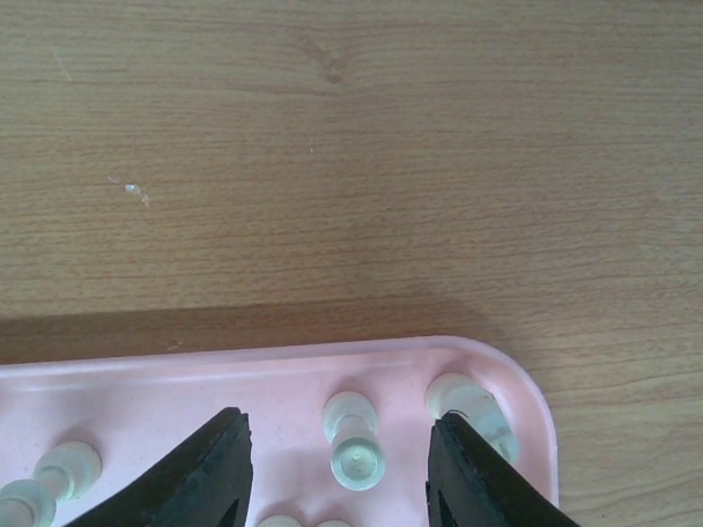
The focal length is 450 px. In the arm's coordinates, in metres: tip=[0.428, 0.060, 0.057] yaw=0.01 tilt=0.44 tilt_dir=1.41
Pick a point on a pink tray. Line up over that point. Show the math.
Pink tray: at (133, 407)
Spot straight below the gripper: (335, 387)
Gap right in the image ≈ -0.060 m
Gap up in the image ≈ -0.005 m
Image right, in the arm's axes = (cos(yaw), sin(yaw)) = (cos(0.01), sin(0.01)) = (1.000, 0.010)
Image up, in the arm's axes = (-sin(yaw), cos(yaw)) = (-0.010, 1.000)
Move = gap right × image right + gap up × image up = -0.060 × (1.000, 0.010) + (-0.005) × (-0.010, 1.000) = (-0.060, -0.006) m
New position = tip + move = (0.428, 0.060) + (-0.060, -0.006) = (0.368, 0.054) m
Distance to move = √((-0.060)² + (-0.006)²) = 0.060 m
Already lined up (within 0.02 m)? 0.060 ≥ 0.02, so no
